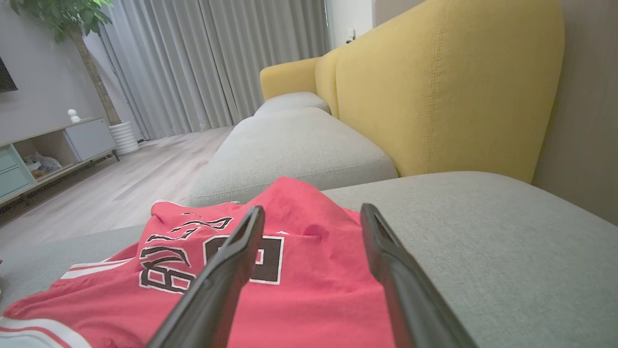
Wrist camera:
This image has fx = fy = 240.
Measured from the camera, the surface at (317,265) is 215 mm away.
From the look of it, the surface at (339,51) is 1427 mm from the camera.
In the depth comparison of the surface at (527,181) and the surface at (87,289), the closer one is the surface at (87,289).
